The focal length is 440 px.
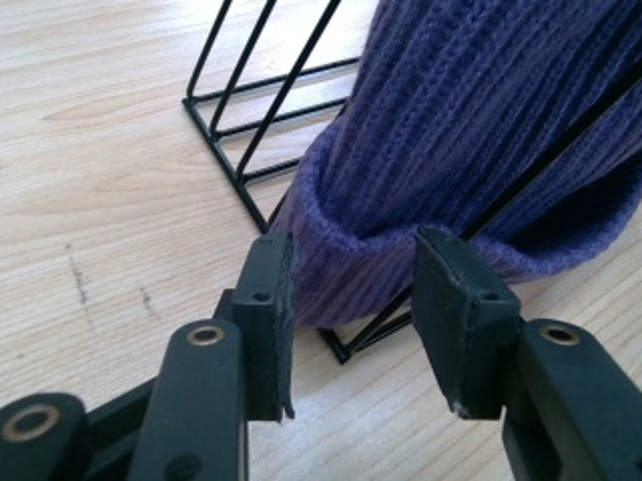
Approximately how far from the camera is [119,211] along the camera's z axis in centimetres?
19.0

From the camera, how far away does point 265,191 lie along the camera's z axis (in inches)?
8.24

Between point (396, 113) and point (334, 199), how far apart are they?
0.029 meters

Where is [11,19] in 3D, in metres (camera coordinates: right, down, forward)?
(-0.186, -0.133, 0.254)

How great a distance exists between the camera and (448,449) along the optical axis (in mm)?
155

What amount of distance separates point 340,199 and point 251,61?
0.181 m

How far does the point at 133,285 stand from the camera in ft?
0.564

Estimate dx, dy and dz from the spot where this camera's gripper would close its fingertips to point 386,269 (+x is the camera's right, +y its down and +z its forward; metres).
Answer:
(0.013, 0.001, 0.017)

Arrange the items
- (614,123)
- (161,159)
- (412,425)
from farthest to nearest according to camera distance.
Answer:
(161,159)
(412,425)
(614,123)

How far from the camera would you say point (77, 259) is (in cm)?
17.4

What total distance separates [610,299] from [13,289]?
25.5 centimetres

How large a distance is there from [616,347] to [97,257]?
0.222 m

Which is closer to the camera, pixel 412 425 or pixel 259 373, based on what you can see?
pixel 259 373

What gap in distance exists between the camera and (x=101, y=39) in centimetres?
25.6

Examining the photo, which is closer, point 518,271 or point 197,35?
point 518,271

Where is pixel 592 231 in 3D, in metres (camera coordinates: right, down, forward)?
(0.096, -0.003, 0.156)

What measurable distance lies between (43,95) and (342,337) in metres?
0.198

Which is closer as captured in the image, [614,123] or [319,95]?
[614,123]

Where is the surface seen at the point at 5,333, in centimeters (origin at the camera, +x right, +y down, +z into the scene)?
(-11.5, 3.4, 15.4)

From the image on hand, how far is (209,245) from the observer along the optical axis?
18.7 cm

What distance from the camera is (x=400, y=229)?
129 mm

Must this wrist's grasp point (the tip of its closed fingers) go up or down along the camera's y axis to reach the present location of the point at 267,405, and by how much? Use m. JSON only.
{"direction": "down", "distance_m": 0.021}

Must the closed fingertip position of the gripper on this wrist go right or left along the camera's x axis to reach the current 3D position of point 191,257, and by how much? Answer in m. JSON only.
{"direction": "left", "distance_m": 0.061}

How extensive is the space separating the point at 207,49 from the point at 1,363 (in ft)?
0.533

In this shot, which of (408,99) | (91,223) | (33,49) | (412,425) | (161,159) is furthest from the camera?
(33,49)

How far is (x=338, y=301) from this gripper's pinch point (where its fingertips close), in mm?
21

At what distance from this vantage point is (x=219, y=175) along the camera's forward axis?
0.210 m
